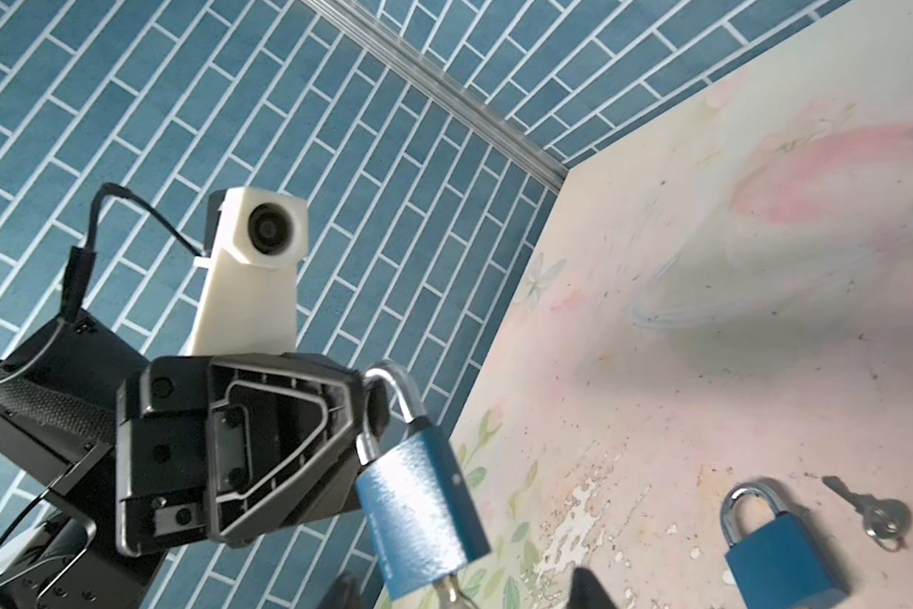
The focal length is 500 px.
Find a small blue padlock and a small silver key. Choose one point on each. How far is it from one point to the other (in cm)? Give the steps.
Small blue padlock: at (790, 586), depth ≈ 24.5 cm
Small silver key: at (883, 512), depth ≈ 23.9 cm
Gap in the image plane ≈ 5.5 cm
Depth gap = 24.5 − 23.9 = 0.6 cm
Distance = √(gap in the image plane² + depth gap²) = √(5.5² + 0.6²) = 5.5 cm
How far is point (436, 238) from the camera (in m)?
0.806
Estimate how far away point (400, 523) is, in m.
0.129
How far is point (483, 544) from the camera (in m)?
0.123
